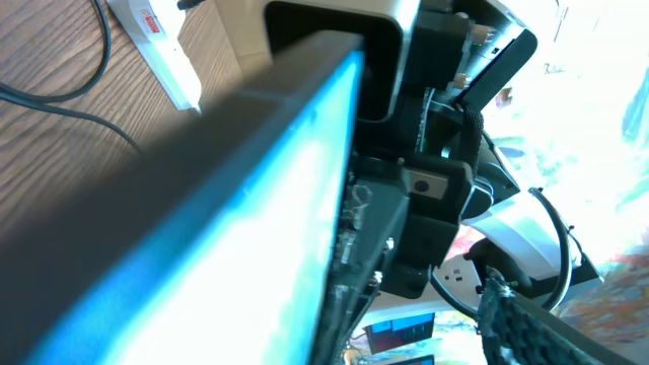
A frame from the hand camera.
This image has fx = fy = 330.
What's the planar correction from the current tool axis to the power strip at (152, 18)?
left: 7.1 inches, up: 3.0 inches
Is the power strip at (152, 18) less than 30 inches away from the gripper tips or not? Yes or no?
yes
